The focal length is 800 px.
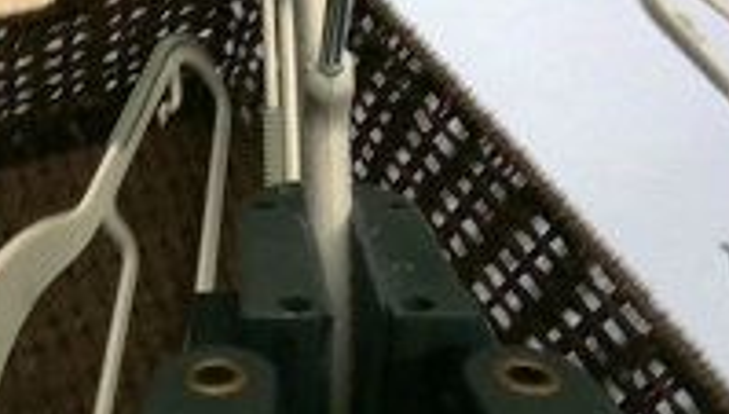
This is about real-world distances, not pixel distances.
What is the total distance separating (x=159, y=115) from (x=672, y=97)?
0.314 m

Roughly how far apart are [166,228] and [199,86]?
7.7 cm

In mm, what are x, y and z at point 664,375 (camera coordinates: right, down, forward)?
(81, 46, 233)

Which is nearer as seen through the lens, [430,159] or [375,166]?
[430,159]

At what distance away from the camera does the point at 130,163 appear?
0.341m

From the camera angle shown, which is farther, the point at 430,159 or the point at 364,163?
the point at 364,163

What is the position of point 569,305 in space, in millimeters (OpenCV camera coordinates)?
(61, 30, 254)

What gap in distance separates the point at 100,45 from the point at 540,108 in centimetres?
25.1

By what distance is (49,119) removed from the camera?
34.1 centimetres

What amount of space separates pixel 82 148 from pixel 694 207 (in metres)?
0.320

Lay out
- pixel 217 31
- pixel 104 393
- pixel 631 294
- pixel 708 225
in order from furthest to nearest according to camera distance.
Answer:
1. pixel 708 225
2. pixel 217 31
3. pixel 104 393
4. pixel 631 294

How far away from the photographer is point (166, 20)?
0.341 meters

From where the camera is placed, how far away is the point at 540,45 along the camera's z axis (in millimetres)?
500

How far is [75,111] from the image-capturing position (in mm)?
346

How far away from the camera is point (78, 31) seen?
1.043 feet

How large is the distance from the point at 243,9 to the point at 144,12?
44 millimetres

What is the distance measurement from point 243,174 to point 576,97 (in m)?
0.219

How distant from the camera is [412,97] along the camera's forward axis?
280 mm

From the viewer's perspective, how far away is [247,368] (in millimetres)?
72

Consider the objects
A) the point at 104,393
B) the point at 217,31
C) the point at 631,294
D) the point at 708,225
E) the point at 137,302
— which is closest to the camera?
the point at 631,294

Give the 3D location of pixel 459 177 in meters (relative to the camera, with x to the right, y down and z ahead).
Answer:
(0.031, -0.010, 0.274)

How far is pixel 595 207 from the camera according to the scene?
0.430m

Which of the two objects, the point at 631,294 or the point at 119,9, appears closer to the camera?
the point at 631,294
